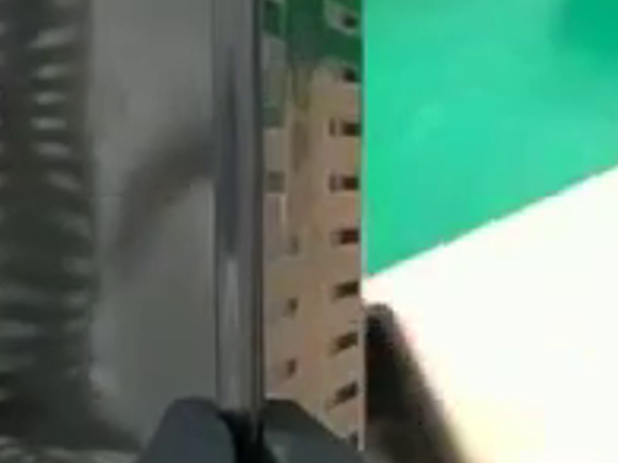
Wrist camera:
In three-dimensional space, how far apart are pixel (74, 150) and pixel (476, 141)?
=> 29.1cm
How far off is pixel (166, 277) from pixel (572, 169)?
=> 29.5cm
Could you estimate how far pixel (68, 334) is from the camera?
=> 19.3cm
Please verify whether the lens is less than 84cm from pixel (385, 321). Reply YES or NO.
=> YES
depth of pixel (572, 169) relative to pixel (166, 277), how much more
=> 26.2cm
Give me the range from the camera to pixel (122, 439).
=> 18.8cm
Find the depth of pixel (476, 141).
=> 46.0cm
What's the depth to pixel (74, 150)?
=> 19.3cm
